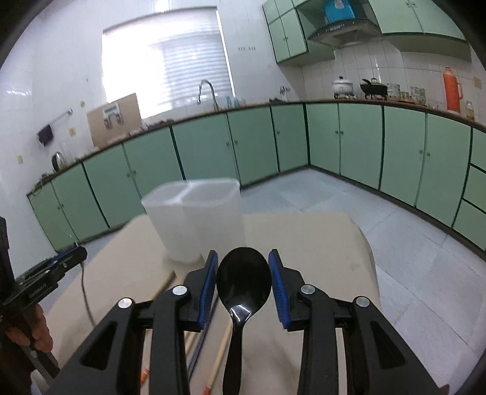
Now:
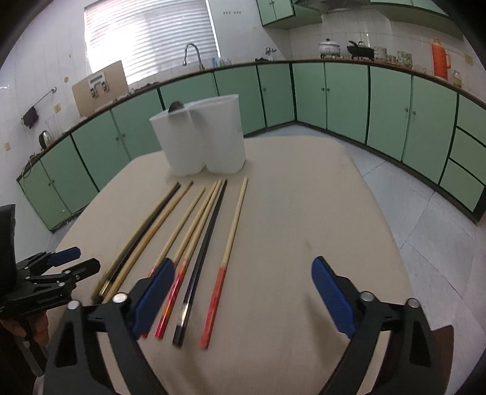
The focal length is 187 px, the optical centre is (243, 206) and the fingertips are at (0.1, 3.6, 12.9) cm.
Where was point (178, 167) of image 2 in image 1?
[174, 253]
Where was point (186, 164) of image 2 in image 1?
[181, 251]
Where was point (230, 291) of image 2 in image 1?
out of view
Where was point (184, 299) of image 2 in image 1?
out of view
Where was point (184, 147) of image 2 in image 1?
[180, 237]
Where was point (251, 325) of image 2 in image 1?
out of view
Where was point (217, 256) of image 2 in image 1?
[205, 374]
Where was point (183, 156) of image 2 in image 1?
[179, 245]
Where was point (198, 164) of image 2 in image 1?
[195, 253]
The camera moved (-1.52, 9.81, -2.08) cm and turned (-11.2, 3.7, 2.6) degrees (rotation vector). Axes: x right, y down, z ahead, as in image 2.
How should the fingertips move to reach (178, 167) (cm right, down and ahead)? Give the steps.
Match in image 1: (174, 253)
Lens distortion: too large to triangulate
Depth by eye ≈ 32.2 cm
Right of the camera ≈ -11.7 cm
Down from the camera ≈ -7.2 cm
From the fingertips = (right, down, depth) - fingertips = (-11.7, -7.2, 32.2) - (0.1, 3.6, 12.9) = (-11.8, -10.8, 19.3) cm
Would closing now pinch that exact spot? no
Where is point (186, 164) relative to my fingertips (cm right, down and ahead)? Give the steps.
Match in image 1: (181, 251)
Lens distortion: too large to triangulate
Depth by eye ≈ 31.7 cm
Right of the camera ≈ -10.2 cm
Down from the camera ≈ -7.6 cm
From the fingertips = (right, down, depth) - fingertips = (-10.2, -7.6, 31.7) - (0.1, 3.6, 12.9) = (-10.3, -11.2, 18.8) cm
Would closing now pinch that exact spot? no
